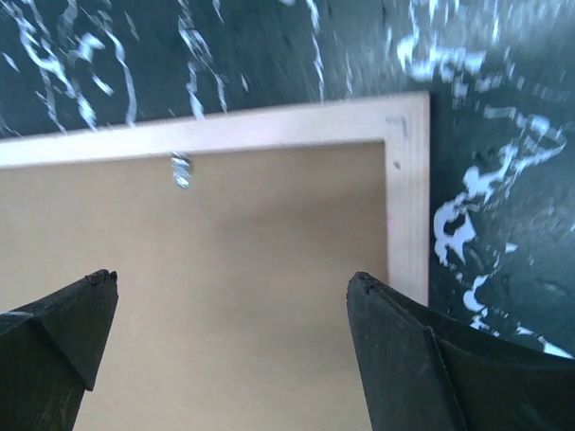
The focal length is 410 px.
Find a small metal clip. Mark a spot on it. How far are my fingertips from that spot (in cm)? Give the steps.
Where the fingertips would meet: at (228, 280), depth ≈ 14.9 cm
Small metal clip: at (180, 163), depth ≈ 21.7 cm
Ahead = object depth - fingertip depth = 21.7 - 14.9 = 6.8 cm
Right of the fingertips ≈ -2.9 cm
Down from the fingertips ≈ -5.4 cm
Total distance = √(ahead² + right² + down²) = √(6.8² + (-2.9)² + (-5.4)²) = 9.2 cm
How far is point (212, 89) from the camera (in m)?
0.197
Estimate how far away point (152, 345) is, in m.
0.269
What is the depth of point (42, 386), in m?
0.095
